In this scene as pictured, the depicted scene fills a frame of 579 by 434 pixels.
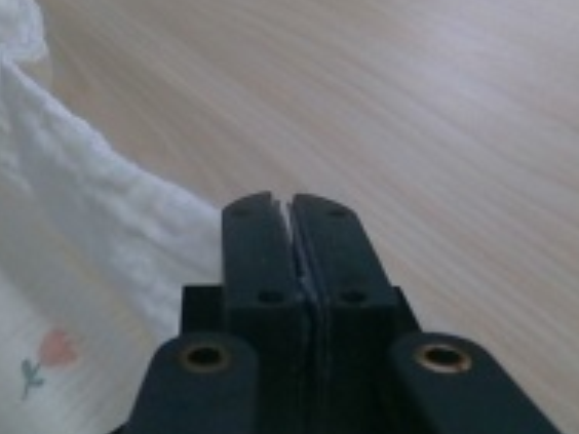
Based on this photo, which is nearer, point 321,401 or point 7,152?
point 321,401

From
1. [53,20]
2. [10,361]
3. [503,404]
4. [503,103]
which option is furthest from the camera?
[53,20]

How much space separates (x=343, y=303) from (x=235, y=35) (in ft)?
1.074

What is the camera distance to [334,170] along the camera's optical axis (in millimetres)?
305

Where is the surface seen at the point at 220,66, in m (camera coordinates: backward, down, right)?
(-0.365, -0.083, -0.039)

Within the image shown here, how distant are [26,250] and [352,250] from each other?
22.6 centimetres

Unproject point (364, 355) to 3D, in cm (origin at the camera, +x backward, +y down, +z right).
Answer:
(-8.1, 1.6, 0.9)

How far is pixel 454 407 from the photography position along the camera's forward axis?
6.5 centimetres

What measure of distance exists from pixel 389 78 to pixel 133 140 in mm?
134

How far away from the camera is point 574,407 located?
224mm

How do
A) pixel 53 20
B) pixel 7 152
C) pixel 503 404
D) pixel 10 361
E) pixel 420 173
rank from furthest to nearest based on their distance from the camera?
pixel 53 20 → pixel 420 173 → pixel 10 361 → pixel 7 152 → pixel 503 404

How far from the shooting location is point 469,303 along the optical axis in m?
0.253

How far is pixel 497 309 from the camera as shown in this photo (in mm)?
250

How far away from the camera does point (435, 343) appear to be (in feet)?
0.250

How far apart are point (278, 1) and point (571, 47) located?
165mm

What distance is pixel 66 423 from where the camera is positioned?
0.226 meters

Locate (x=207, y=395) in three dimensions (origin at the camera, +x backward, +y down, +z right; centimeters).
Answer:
(-6.5, 1.7, -0.8)

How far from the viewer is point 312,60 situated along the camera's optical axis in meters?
0.363

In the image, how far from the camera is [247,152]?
0.316 metres

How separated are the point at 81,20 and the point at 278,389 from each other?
383 mm

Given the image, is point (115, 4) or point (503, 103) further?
point (115, 4)

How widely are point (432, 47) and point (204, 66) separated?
122 millimetres

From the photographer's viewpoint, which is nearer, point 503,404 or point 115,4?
point 503,404
